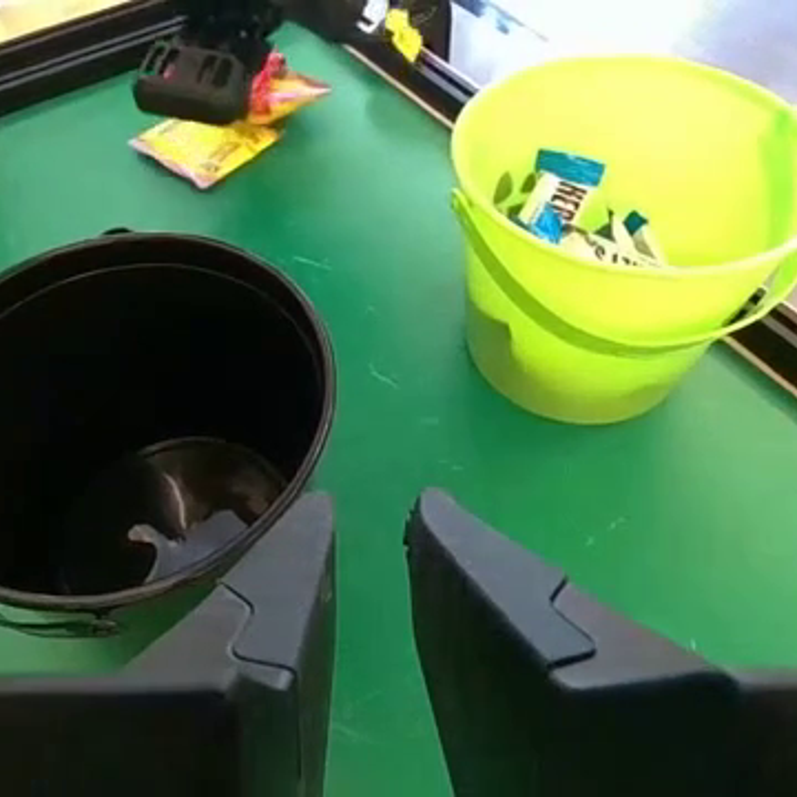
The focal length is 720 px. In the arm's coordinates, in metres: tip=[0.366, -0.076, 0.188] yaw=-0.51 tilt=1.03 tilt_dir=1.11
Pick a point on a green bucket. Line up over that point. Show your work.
Green bucket: pixel (590, 330)
Spot straight below the gripper: (379, 779)
Error right in the image: about 0.088 m
Error up in the image: about 0.139 m
Image right, in the arm's axes = (cos(yaw), sin(yaw)) = (cos(-0.51), sin(-0.51)) = (0.873, -0.488)
Image up, in the arm's axes = (-sin(yaw), cos(yaw)) = (0.488, 0.873)
Move = error right * image right + error up * image up = 0.088 * (0.873, -0.488) + 0.139 * (0.488, 0.873) = (0.145, 0.078) m
Goal = tip + move = (0.366, -0.076) + (0.145, 0.078) = (0.511, 0.002) m
Distance to move = sqrt(0.145^2 + 0.078^2) = 0.165 m
Lined up before moving (within 0.02 m)? 0.165 >= 0.02, so no
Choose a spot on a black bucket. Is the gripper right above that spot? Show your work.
Black bucket: pixel (111, 401)
Spot straight below the gripper: (379, 779)
Error right in the image: about -0.111 m
Error up in the image: about 0.143 m
Image right, in the arm's axes = (cos(yaw), sin(yaw)) = (cos(-0.51), sin(-0.51)) = (0.873, -0.488)
Image up, in the arm's axes = (-sin(yaw), cos(yaw)) = (0.488, 0.873)
Move = error right * image right + error up * image up = -0.111 * (0.873, -0.488) + 0.143 * (0.488, 0.873) = (-0.027, 0.179) m
Goal = tip + move = (0.366, -0.076) + (-0.027, 0.179) = (0.339, 0.103) m
Distance to move = sqrt((-0.027)^2 + 0.179^2) = 0.181 m
Lined up (within 0.02 m)? 0.181 >= 0.02, so no
